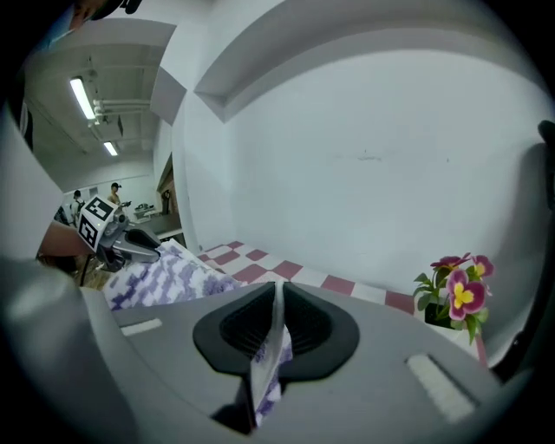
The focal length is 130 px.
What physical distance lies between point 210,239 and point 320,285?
1.622 feet

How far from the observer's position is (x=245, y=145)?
1.552 feet

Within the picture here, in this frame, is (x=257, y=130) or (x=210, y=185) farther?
(x=210, y=185)

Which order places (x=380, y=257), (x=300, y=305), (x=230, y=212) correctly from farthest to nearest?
(x=230, y=212) > (x=380, y=257) > (x=300, y=305)

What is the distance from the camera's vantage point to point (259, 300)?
7.8cm

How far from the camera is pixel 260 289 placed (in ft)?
0.305

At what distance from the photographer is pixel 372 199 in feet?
0.849

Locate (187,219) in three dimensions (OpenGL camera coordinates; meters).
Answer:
(-0.460, 0.000, -0.580)

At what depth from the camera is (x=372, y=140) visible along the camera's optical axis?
0.746 ft

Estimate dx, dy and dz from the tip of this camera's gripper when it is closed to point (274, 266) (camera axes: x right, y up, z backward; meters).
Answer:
(-0.005, -0.088, -0.270)

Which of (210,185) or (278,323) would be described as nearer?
(278,323)

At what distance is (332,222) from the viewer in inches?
13.05

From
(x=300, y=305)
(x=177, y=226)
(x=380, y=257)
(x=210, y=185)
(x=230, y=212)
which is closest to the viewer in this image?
(x=300, y=305)

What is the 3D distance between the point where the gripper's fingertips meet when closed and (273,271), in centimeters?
26.2

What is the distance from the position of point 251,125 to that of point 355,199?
45.6cm

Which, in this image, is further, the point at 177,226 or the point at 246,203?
the point at 177,226

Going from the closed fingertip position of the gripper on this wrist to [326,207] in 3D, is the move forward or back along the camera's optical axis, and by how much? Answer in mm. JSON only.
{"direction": "forward", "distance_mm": 228}

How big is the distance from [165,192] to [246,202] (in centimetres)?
263.6

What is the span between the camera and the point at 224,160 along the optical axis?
0.548 m

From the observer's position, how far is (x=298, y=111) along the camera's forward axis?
1.023 ft

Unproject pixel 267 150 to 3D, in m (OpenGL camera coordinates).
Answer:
(-0.038, 0.238, -0.414)

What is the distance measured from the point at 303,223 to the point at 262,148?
0.973 feet

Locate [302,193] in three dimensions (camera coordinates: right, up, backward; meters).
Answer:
(0.069, 0.076, -0.371)

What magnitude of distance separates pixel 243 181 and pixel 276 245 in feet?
0.972

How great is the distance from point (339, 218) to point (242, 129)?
505 mm

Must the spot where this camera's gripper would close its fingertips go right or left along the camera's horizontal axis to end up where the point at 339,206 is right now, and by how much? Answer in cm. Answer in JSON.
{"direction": "right", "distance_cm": 16.2}

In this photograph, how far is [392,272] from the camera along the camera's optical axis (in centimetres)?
24.8
